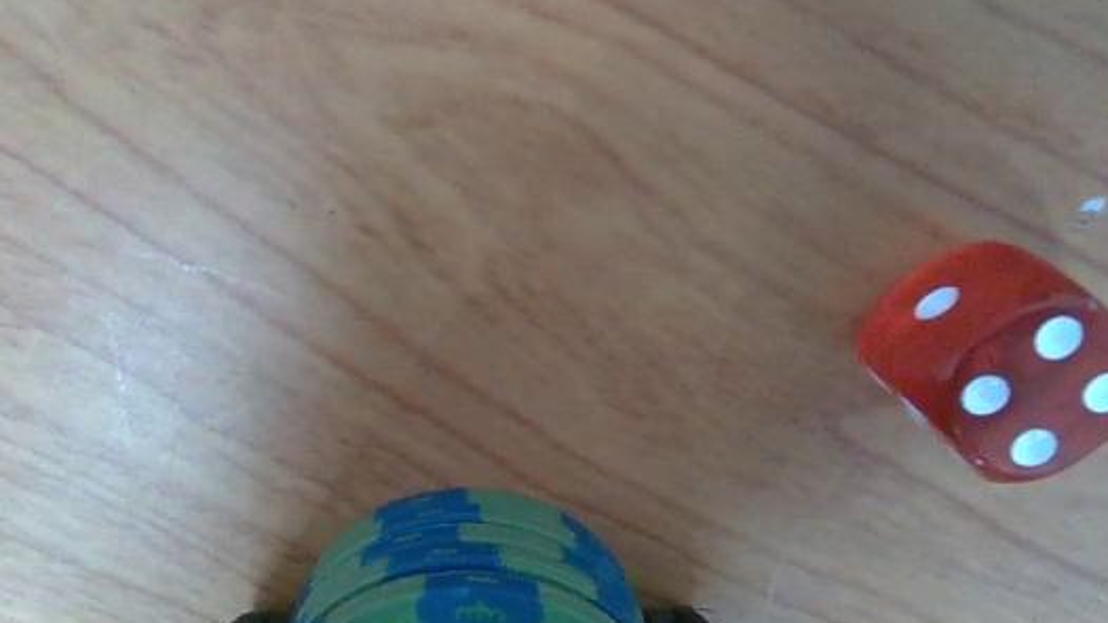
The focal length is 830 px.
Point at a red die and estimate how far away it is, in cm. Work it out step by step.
Pixel: (988, 341)
Endpoints: (939, 432), (1075, 284)
Span in the image = sqrt((1075 - 939)^2 + (432 - 284)^2) = 201 px
Actual span ≈ 1.5 cm
Distance from the camera = focal length * actual span / span in the image = 830 * 1.5 / 201 = 6.2 cm
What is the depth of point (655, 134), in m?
0.076
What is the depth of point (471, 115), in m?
0.076
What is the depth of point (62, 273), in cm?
8.2
